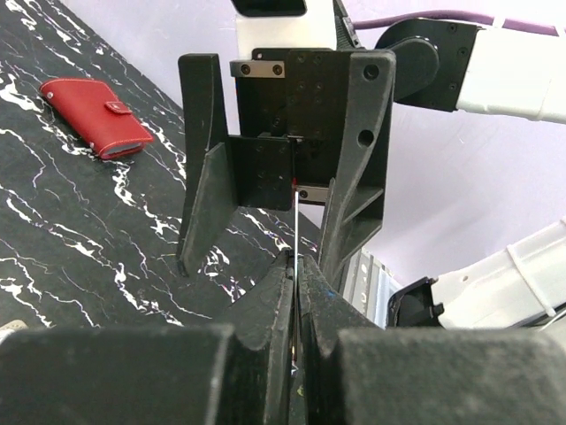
### The red wallet seen at 95,116 or the point at 192,396, which one's closer?
point at 192,396

### How far is it from the red wallet seen at 95,116 over to the point at 33,50? I need it in cm.
14.3

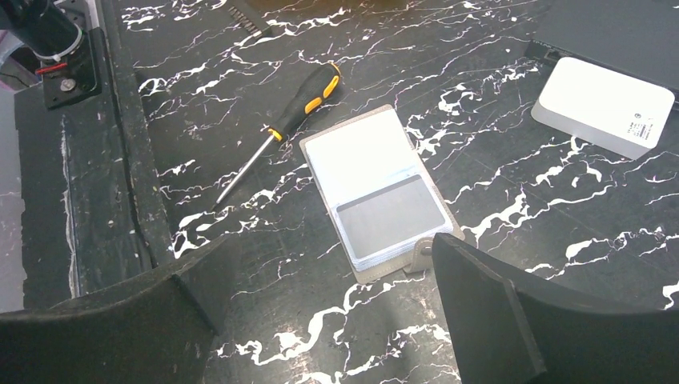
### The point at 70,111 or the pale blue credit card seen at 356,152, which one's closer?
pale blue credit card seen at 356,152

### How far is it from the point at 625,292 over to the pale blue credit card seen at 356,152? I need it in cm.
25.4

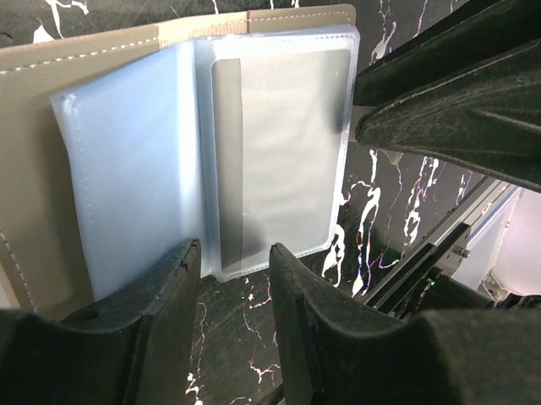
### The greyish credit card seen at 284,143 or the point at 197,99, which one's closer?
point at 197,99

### How far is it from the point at 140,102 over to the greyish credit card seen at 284,143? I need it in cm.
5.7

